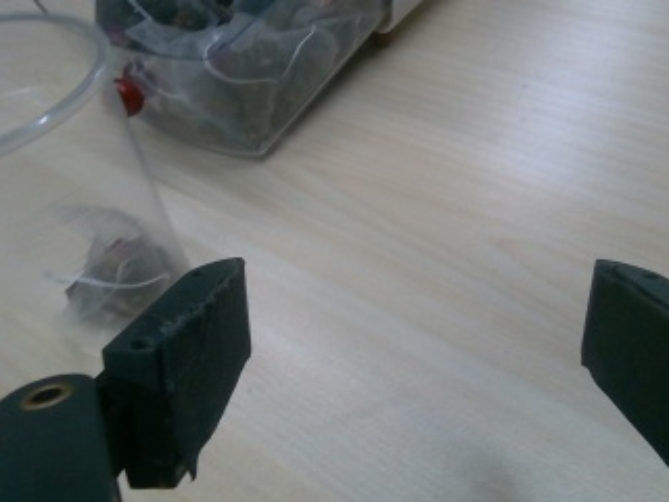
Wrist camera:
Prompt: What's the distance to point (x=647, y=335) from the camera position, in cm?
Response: approximately 7.3 centimetres

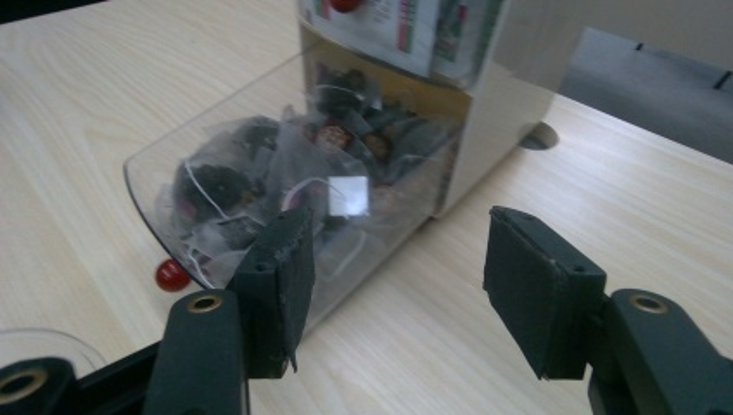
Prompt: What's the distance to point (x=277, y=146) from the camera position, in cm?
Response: approximately 21.7 centimetres

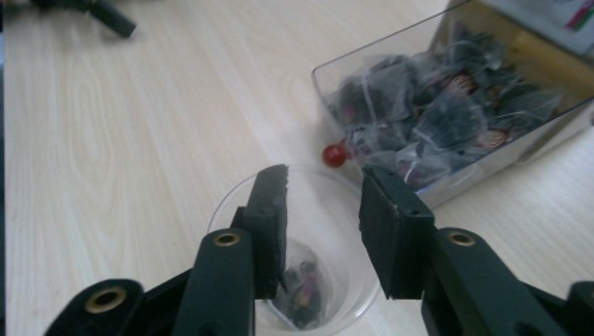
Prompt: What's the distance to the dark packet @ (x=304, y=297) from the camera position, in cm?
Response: approximately 18.0 centimetres

